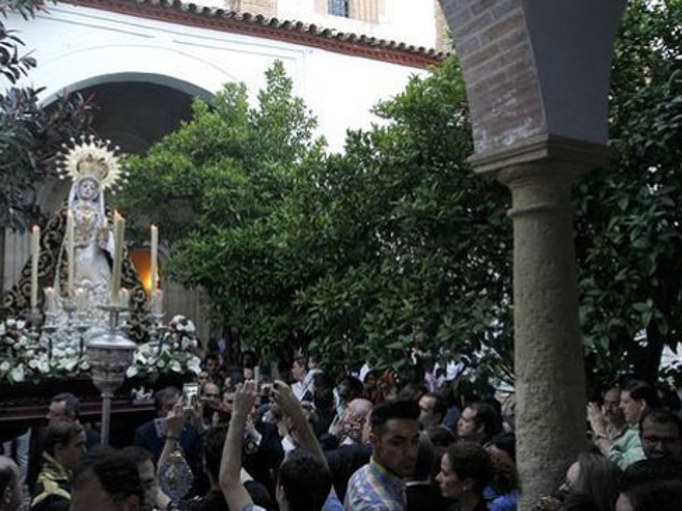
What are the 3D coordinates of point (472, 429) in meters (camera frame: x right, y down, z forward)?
(0.85, 1.13, 5.76)

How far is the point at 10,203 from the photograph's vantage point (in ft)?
42.9

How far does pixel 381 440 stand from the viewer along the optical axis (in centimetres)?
382

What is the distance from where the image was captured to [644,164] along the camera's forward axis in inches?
289

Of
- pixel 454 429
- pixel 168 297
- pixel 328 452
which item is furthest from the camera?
pixel 168 297

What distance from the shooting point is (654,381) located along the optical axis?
24.3 ft

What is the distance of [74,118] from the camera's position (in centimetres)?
1375

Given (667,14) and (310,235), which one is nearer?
(667,14)

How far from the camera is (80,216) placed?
409 inches

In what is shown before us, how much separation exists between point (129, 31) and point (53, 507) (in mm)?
13842

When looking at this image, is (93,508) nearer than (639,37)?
Yes

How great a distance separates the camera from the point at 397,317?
27.2 feet

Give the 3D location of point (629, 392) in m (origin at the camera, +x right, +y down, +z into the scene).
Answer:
(1.84, 0.88, 5.72)

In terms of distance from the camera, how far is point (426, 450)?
4.20 meters

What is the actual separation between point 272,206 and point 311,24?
6.25m

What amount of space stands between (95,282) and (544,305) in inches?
262

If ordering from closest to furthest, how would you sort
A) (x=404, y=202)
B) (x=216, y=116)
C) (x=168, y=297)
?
1. (x=404, y=202)
2. (x=216, y=116)
3. (x=168, y=297)

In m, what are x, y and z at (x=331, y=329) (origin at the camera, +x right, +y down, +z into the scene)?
(-0.11, 0.81, 9.57)

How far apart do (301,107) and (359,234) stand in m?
6.53

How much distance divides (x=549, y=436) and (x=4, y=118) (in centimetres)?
1095

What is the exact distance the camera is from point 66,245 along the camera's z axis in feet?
33.7

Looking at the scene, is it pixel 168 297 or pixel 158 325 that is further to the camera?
pixel 168 297

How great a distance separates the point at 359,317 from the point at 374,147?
6.01 feet
